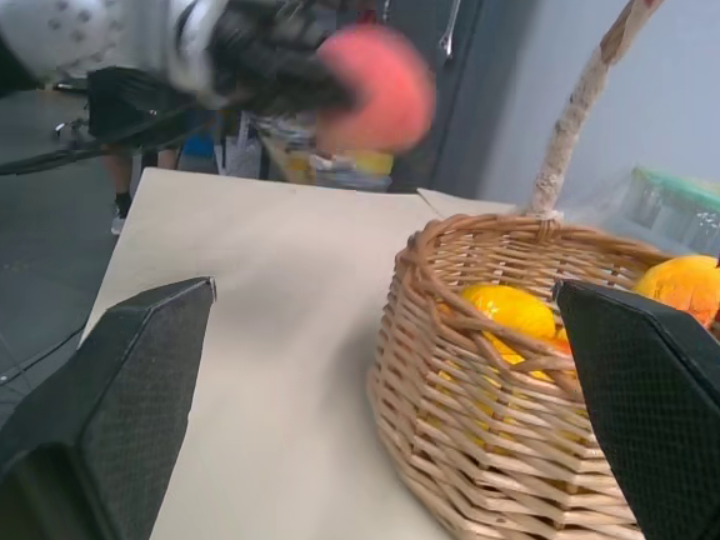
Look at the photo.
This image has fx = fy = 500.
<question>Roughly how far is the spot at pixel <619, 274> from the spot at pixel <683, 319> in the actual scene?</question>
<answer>27.2 centimeters</answer>
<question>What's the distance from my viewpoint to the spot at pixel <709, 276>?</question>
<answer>25.0 centimeters</answer>
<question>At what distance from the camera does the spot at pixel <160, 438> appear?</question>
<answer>7.2 centimeters</answer>
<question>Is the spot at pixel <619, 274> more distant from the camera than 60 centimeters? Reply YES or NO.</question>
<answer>NO</answer>
